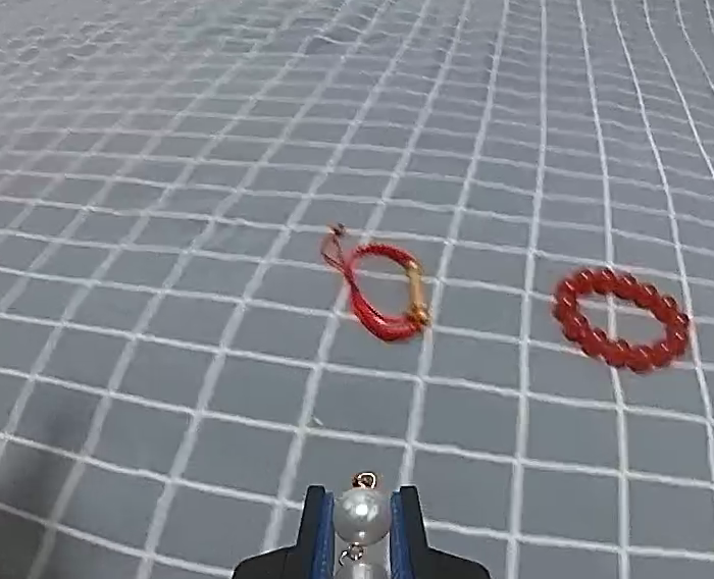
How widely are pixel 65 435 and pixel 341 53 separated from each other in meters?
0.482

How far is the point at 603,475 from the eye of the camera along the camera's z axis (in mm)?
258

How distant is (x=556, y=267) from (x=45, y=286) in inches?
12.22

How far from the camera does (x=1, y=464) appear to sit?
0.871 ft

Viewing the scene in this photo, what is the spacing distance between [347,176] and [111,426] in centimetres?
24.0

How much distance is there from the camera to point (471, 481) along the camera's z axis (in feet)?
0.850

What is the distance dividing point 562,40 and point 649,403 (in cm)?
52.8

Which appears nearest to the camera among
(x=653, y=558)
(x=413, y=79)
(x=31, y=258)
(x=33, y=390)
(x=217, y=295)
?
(x=653, y=558)

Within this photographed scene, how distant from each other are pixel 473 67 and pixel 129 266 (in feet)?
1.323

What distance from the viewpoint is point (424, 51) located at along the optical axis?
626 millimetres

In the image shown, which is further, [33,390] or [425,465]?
[33,390]

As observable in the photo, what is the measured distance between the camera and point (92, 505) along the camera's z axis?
0.251 metres

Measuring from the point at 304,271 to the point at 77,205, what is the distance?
18.9 centimetres

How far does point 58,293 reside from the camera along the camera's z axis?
1.148 ft

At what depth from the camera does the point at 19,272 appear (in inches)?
14.35

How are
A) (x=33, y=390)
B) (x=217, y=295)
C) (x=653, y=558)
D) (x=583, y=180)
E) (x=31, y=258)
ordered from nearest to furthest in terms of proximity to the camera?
(x=653, y=558) < (x=33, y=390) < (x=217, y=295) < (x=31, y=258) < (x=583, y=180)

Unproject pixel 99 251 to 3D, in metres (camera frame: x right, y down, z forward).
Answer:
(-0.164, -0.027, 0.378)

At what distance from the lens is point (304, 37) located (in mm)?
655

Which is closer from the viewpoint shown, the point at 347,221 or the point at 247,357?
the point at 247,357

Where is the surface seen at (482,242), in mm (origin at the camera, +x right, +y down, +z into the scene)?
(77, -30, 381)

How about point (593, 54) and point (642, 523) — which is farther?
point (593, 54)

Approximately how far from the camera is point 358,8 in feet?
2.365

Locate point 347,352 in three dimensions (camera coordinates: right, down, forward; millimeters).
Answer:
(-5, 31, 312)
